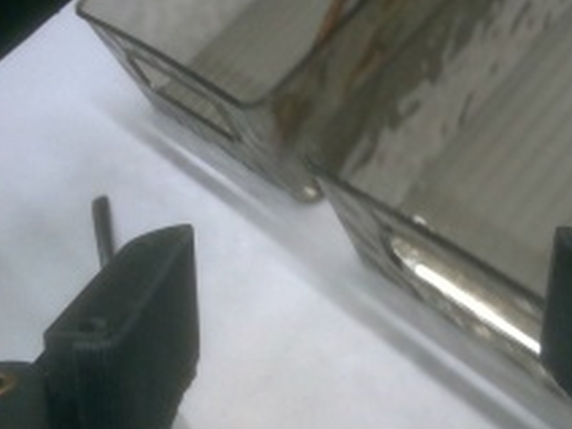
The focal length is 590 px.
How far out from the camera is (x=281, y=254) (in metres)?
0.286

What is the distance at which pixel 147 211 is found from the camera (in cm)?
32.9

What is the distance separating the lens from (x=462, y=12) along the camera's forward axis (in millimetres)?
239

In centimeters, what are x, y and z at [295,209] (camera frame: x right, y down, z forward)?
(0.5, -0.3, 29.7)

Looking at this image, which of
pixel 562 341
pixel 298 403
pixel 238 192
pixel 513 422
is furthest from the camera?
pixel 238 192

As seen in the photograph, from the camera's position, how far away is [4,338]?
0.316 m

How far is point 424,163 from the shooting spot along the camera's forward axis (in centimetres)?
27.8

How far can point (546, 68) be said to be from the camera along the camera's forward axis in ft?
0.942

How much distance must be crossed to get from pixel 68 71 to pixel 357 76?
24.9cm

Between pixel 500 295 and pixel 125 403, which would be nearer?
pixel 125 403

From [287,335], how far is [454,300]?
83mm

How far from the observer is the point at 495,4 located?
25.3 centimetres

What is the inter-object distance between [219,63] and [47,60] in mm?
150

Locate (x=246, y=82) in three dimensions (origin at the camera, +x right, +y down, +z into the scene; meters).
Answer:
(-0.023, -0.080, 0.357)

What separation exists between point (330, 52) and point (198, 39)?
16.3 cm

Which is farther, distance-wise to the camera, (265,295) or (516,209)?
(265,295)

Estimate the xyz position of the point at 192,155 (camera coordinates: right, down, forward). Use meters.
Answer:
(-0.053, -0.034, 0.341)

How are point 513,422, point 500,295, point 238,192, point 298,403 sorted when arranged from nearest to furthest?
point 500,295 → point 513,422 → point 298,403 → point 238,192

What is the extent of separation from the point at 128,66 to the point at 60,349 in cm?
28.5

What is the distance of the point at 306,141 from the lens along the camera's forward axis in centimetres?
26.1

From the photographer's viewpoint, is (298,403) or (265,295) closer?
(298,403)

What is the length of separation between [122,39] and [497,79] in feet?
0.609

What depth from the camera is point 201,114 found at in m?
0.308
